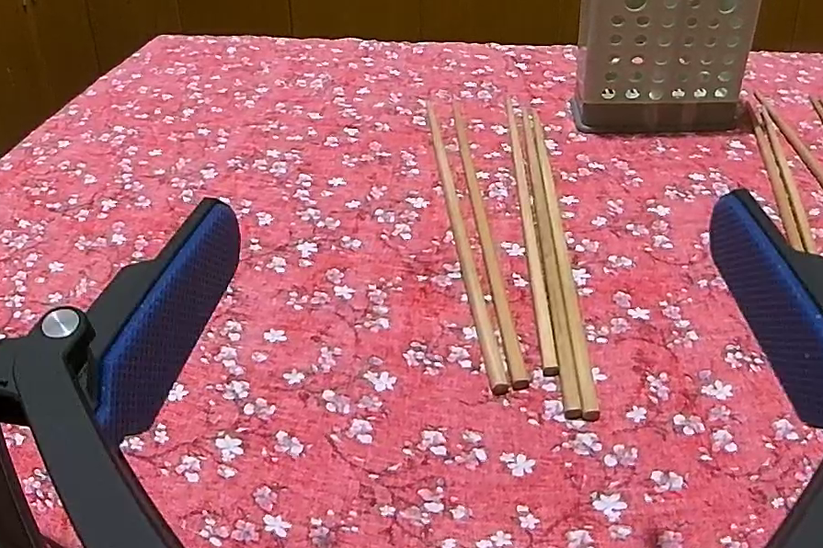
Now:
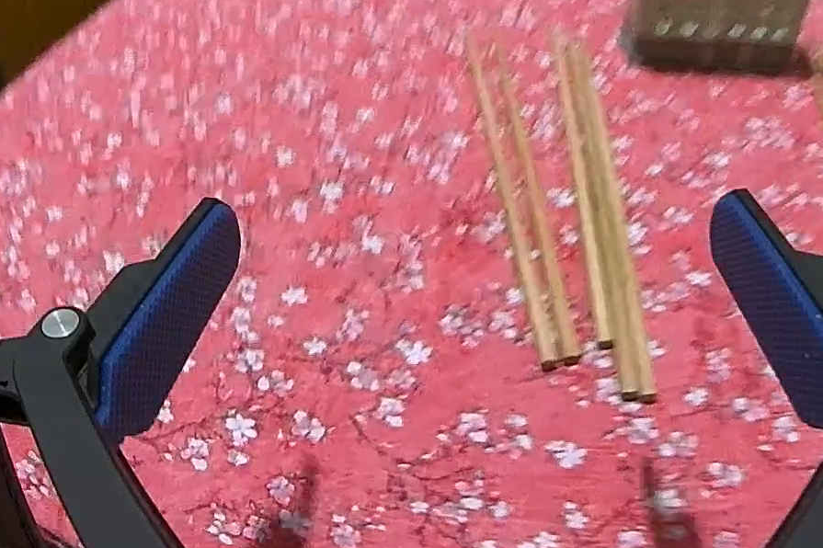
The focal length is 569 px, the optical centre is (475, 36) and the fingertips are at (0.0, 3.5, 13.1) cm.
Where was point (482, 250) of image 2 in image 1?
[441, 295]
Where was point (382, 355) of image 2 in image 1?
[352, 384]
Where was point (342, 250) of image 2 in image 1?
[317, 298]
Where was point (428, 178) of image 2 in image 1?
[393, 236]
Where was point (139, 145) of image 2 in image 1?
[132, 208]
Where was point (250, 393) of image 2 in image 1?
[237, 417]
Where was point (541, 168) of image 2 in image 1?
[495, 224]
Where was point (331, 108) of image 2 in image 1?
[306, 176]
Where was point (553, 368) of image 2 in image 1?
[504, 392]
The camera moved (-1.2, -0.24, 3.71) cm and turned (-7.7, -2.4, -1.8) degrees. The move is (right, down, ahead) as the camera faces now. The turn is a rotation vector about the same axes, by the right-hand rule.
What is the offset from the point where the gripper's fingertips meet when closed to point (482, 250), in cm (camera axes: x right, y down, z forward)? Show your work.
Same point in image 1: (441, 295)
Lens distortion: too large to triangulate
Depth by eye ≈ 23.8 cm
Right of the camera ≈ 0.3 cm
Down from the camera ≈ 9.4 cm
Offset = (right, down, depth) - fingertips = (0.3, 9.4, 23.8) - (0.0, 3.5, 13.1) = (0.3, 5.9, 10.7) cm
Between the fingers? no
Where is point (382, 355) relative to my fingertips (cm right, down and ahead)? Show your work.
Same point in image 1: (352, 384)
Lens distortion: too large to triangulate
Depth by eye ≈ 18.8 cm
Right of the camera ≈ -3.5 cm
Down from the camera ≈ 12.0 cm
Offset = (right, down, depth) - fingertips = (-3.5, 12.0, 18.8) - (0.0, 3.5, 13.1) = (-3.5, 8.5, 5.7) cm
Between the fingers? no
